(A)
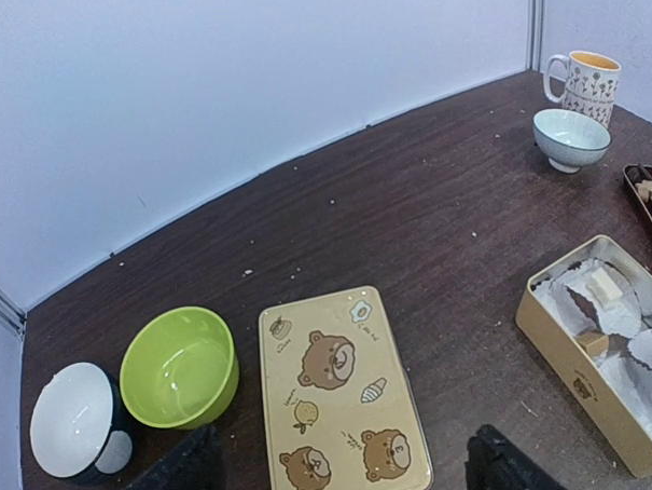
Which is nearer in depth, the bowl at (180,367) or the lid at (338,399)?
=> the lid
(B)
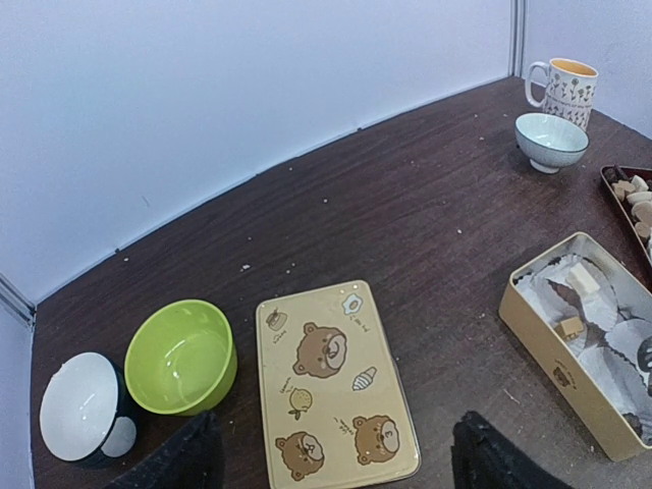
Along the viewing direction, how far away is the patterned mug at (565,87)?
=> ~41.7 cm
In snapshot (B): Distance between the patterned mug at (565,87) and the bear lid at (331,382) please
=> ~54.6 cm
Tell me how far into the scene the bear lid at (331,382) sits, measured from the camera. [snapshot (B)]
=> ~27.3 cm
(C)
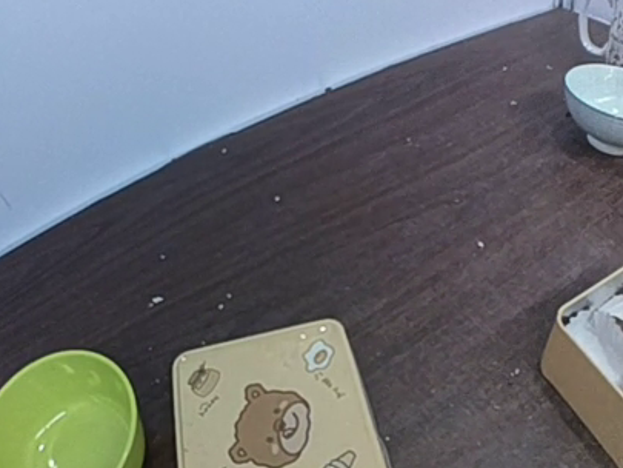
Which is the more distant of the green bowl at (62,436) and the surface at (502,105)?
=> the surface at (502,105)
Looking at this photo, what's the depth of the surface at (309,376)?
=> ~30.6 cm
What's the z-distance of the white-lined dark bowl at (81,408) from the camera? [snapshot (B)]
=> ~26.2 cm
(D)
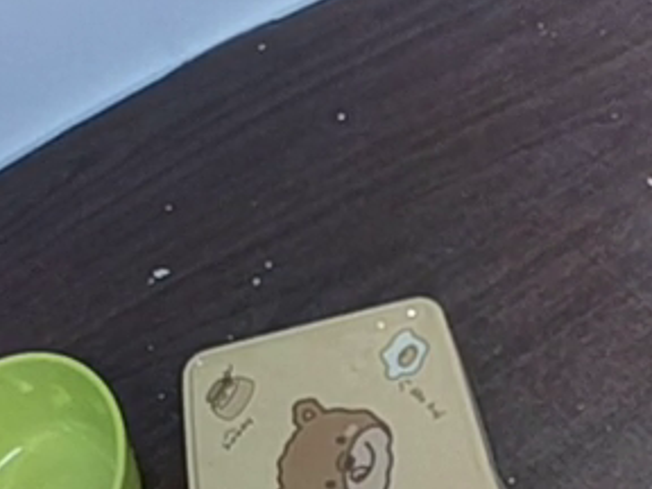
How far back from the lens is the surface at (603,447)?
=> ~27.1 cm
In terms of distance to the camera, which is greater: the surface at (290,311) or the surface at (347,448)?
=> the surface at (290,311)
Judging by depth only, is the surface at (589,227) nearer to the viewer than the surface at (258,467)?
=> no
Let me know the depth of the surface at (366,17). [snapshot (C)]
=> ~59.7 cm
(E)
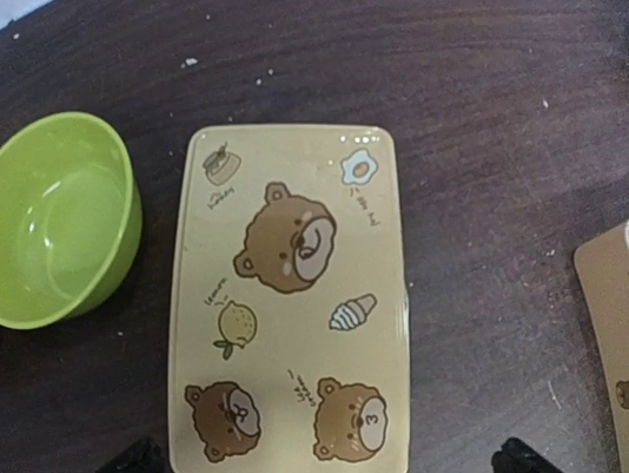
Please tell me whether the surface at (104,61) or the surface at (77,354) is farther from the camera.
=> the surface at (104,61)
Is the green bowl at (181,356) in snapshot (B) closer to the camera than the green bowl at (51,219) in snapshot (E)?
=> no
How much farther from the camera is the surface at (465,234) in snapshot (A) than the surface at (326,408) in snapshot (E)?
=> 20.2 cm
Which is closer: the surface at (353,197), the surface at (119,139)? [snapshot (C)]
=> the surface at (353,197)
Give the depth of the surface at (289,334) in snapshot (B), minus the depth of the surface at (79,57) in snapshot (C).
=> -13.3 cm
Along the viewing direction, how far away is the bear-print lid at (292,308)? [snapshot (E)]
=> ~18.7 cm
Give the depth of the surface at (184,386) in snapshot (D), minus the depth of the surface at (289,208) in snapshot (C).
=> -12.6 cm
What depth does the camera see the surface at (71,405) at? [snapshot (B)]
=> ~25.6 cm
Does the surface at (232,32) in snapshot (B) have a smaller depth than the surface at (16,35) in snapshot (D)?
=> yes
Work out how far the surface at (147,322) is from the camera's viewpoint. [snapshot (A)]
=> ~37.9 cm
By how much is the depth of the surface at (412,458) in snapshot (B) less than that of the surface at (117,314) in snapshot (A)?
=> 18.1 cm
